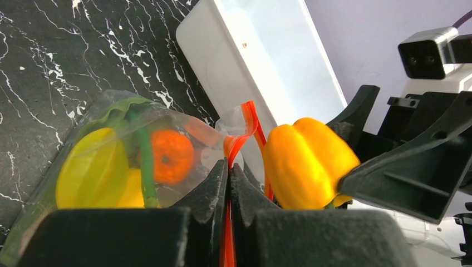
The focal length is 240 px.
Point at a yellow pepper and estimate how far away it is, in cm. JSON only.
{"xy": [309, 158], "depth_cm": 18.9}
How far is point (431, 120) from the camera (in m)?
0.20
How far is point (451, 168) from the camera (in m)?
0.17
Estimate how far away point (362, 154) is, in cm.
25.6
